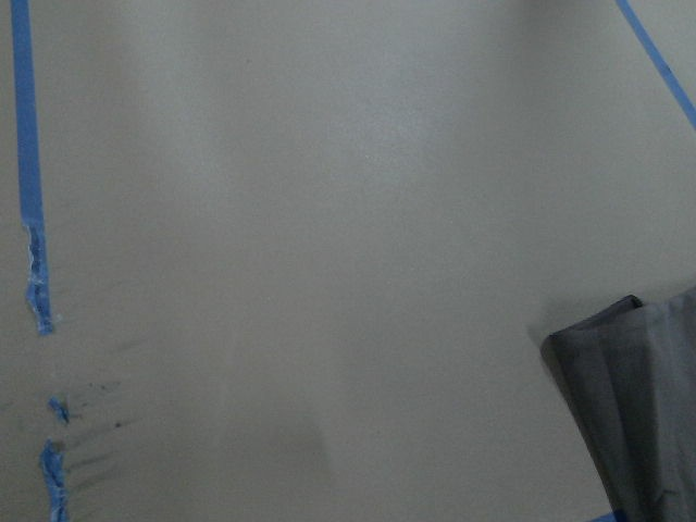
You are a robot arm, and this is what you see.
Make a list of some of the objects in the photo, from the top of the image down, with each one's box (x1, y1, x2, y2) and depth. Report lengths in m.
1. blue tape: [11, 0, 53, 335]; 0.250 m
2. blue tape: [616, 0, 696, 129]; 0.351 m
3. dark gray cloth: [548, 287, 696, 522]; 0.256 m
4. blue tape: [48, 397, 70, 424]; 0.215 m
5. blue tape: [40, 439, 69, 522]; 0.208 m

